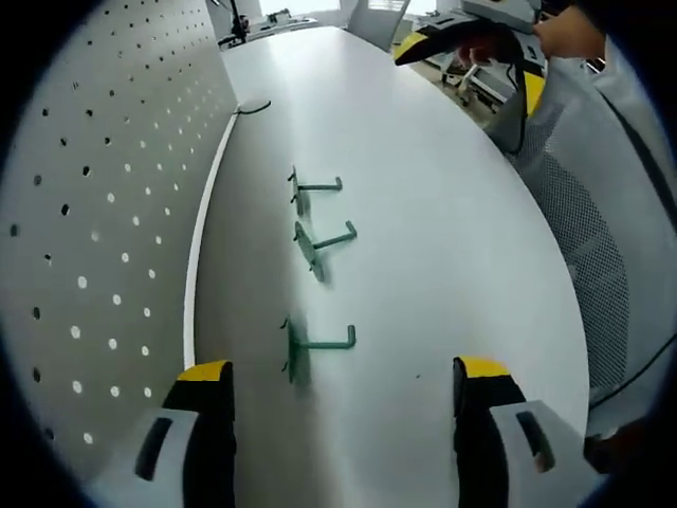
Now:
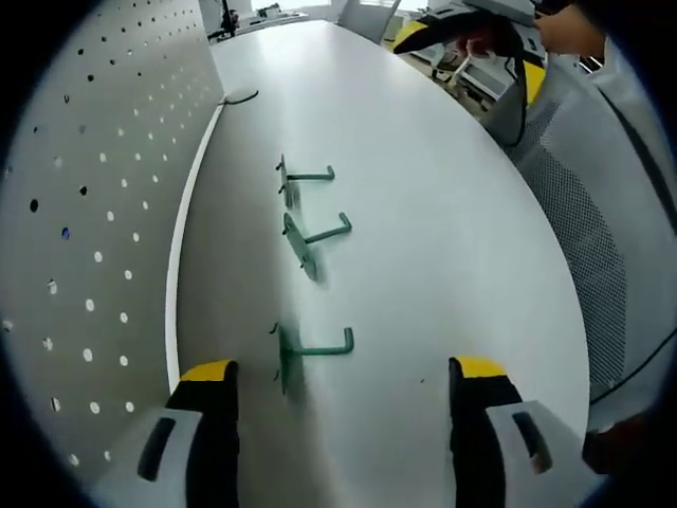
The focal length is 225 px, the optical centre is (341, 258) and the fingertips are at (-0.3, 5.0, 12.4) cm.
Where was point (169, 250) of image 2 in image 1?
[189, 254]
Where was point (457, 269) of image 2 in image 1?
[457, 274]
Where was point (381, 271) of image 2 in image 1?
[383, 274]
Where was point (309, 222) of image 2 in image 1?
[318, 230]
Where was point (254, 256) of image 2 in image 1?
[267, 260]
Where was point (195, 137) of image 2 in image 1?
[211, 147]
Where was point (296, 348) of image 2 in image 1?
[303, 342]
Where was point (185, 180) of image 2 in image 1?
[203, 189]
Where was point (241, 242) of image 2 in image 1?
[255, 251]
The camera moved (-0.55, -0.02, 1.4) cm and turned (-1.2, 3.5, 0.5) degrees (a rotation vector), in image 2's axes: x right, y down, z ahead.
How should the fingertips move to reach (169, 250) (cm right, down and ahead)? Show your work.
In image 1: (189, 254)
Lens distortion: too large to triangulate
Estimated depth ≈ 13.5 cm
Right of the camera ≈ -13.2 cm
Down from the camera ≈ -0.7 cm
From the fingertips = (right, down, depth) - fingertips = (-13.2, -0.7, 13.5) - (-0.3, 5.0, 12.4) = (-12.9, -5.7, 1.1) cm
Would closing now pinch that exact spot? no
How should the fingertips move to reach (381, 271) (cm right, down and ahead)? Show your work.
In image 1: (383, 274)
Lens distortion: small
Corrected for the turn = (383, 274) rotated by (1.2, -3.5, -0.5) degrees = (369, 269)
Disparity in x = 369 - 381 = -12 px
Pixels from centre = 369 - 341 = 28 px
Depth = (focal length * move right - pixels from centre * move ahead) / disparity = (225 * (-0.55) - 28 * 1.4) / (-12) = (-123.75 - 39.2) / (-12) = -162.95 / (-12) = 13.6 cm
Right of the camera = (x - centre x) * depth / focal length = (381 - 341) * 13.6 / 225 = 2.4 cm
Down from the camera = (y - centre y) * depth / focal length = (271 - 258) * 13.6 / 225 = 0.8 cm
From the fingertips = (right, down, depth) - fingertips = (2.4, 0.8, 13.6) - (-0.3, 5.0, 12.4) = (2.7, -4.2, 1.2) cm
Would closing now pinch that exact spot? no
